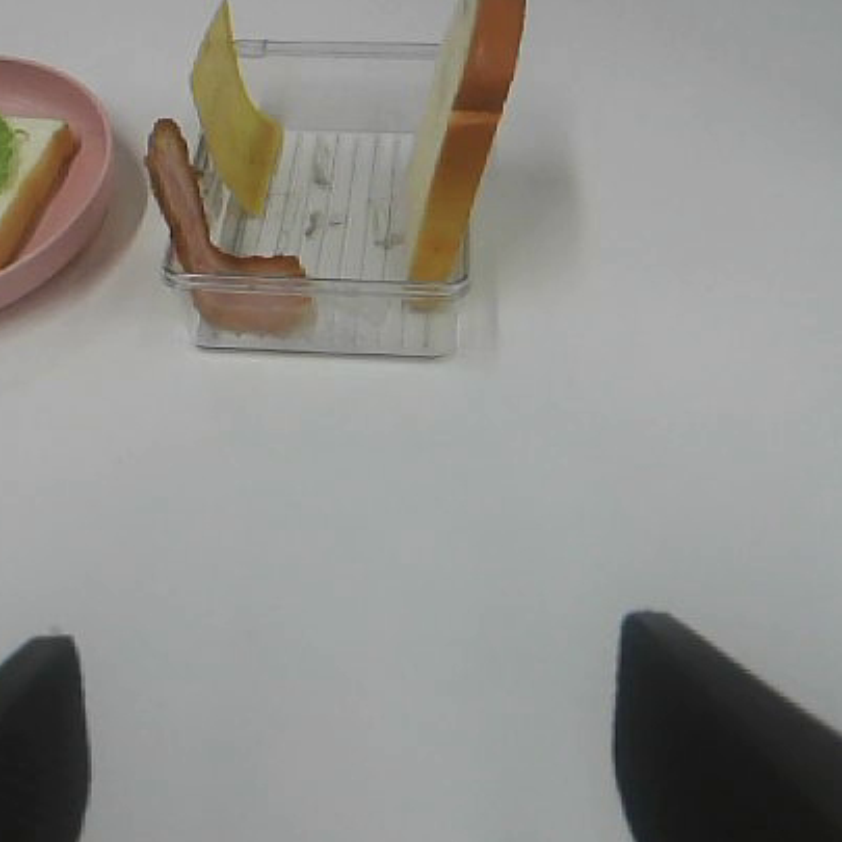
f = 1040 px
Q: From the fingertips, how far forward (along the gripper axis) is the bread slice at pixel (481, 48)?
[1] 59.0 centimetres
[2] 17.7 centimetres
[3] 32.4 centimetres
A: 3
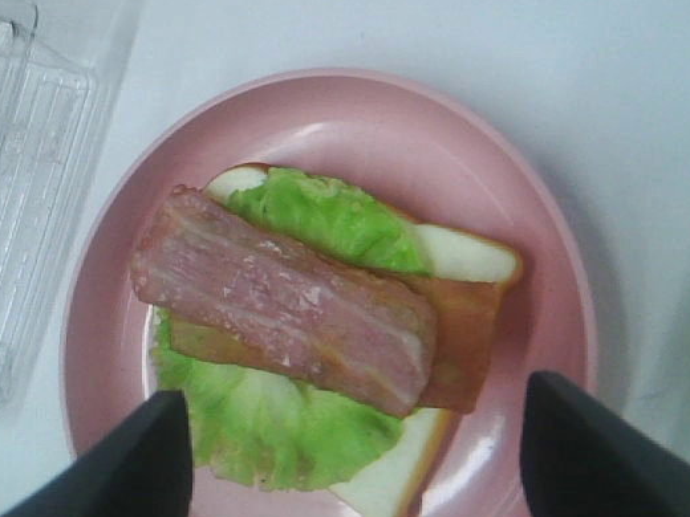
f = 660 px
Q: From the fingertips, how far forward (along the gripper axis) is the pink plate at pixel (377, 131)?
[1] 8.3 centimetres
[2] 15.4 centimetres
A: 2
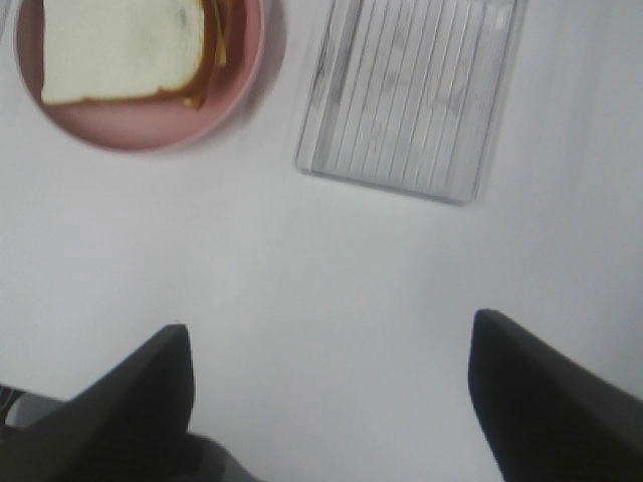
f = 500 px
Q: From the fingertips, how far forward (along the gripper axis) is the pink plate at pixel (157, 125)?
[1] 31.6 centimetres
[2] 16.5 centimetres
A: 1
